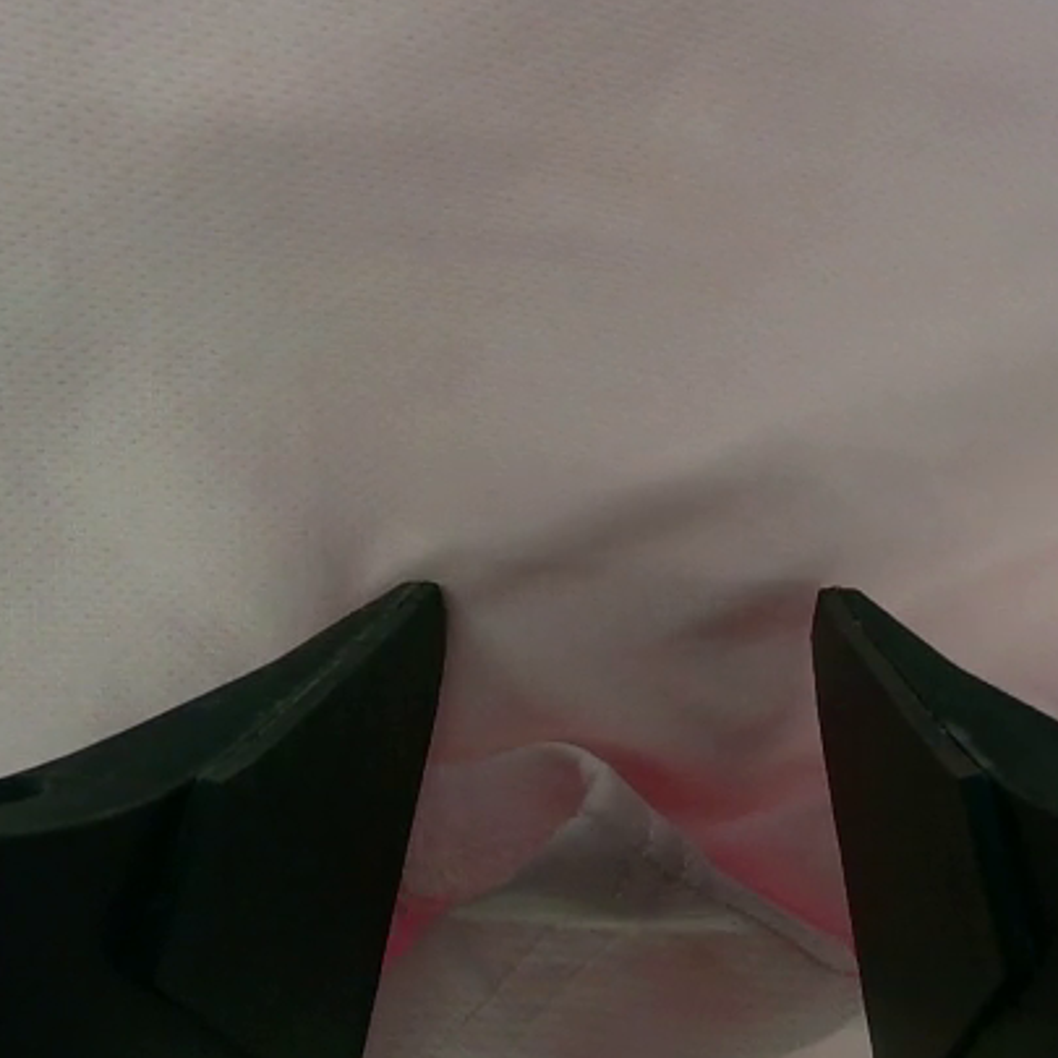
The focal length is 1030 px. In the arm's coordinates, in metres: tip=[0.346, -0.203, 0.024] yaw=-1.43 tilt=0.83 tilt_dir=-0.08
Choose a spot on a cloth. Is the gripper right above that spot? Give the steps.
Cloth: pixel (641, 246)
Where the gripper would land: (624, 606)
Gap right in the image ≈ 0.002 m
Gap up in the image ≈ 0.052 m
Image right, in the arm's axes = (cos(yaw), sin(yaw)) = (cos(-1.43), sin(-1.43)) = (0.140, -0.990)
Image up, in the arm's axes = (-sin(yaw), cos(yaw)) = (0.990, 0.140)
Move = gap right × image right + gap up × image up = 0.002 × (0.140, -0.990) + 0.052 × (0.990, 0.140) = (0.052, 0.005) m
Goal = tip + move = (0.346, -0.203) + (0.052, 0.005) = (0.398, -0.198) m
Distance to move = √(0.052² + 0.005²) = 0.052 m
Lined up (within 0.02 m)? 0.052 ≥ 0.02, so no
